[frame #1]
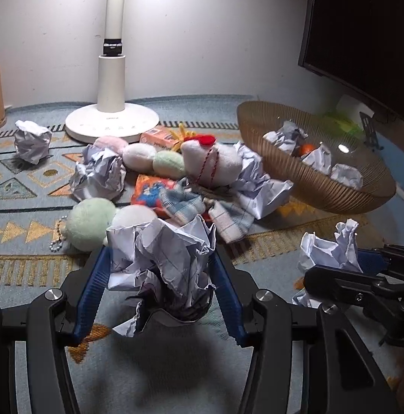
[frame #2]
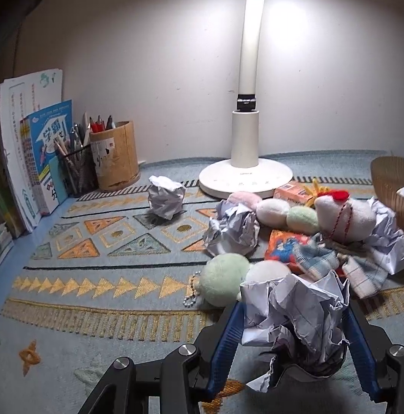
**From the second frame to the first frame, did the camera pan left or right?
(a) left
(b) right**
(b)

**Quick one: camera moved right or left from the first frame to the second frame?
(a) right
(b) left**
(b)

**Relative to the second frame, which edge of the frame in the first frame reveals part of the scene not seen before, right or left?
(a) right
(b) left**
(a)

